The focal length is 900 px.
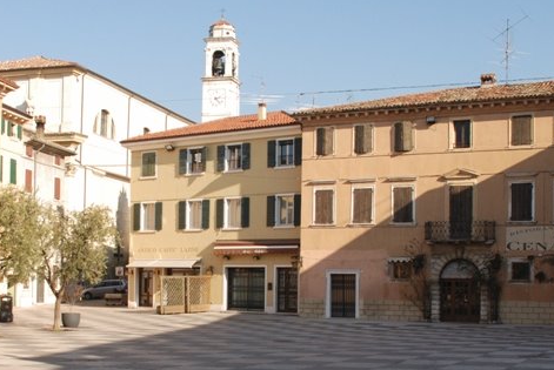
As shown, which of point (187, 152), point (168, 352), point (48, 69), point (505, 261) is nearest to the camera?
point (168, 352)

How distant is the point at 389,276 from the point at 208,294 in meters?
10.2

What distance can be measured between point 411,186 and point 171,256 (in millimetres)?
14160

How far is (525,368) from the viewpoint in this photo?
58.0ft

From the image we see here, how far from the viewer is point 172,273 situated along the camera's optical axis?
49029 millimetres

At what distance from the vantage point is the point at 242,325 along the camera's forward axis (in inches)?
1384

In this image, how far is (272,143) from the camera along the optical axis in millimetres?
47499

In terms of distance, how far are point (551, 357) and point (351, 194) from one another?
79.0 feet

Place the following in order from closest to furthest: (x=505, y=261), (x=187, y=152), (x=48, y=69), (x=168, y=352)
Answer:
(x=168, y=352) → (x=505, y=261) → (x=187, y=152) → (x=48, y=69)

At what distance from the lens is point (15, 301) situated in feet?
149

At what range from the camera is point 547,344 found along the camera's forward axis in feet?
85.3

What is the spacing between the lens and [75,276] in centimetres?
3055

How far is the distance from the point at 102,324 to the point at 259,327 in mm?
6059

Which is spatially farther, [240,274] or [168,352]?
[240,274]

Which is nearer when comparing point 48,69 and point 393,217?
point 393,217

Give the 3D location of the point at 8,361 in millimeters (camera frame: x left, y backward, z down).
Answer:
(5601, -18142, 3674)

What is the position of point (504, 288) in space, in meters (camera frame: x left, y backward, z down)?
(-10.05, -40.42, 4.64)

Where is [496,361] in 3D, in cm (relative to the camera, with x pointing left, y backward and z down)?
(-477, -1959, 384)

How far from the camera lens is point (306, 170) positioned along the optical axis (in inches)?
1778

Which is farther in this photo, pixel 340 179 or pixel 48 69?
pixel 48 69

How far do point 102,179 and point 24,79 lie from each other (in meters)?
8.50

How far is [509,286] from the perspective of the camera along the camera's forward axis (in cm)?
4035

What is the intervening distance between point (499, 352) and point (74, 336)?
12545mm
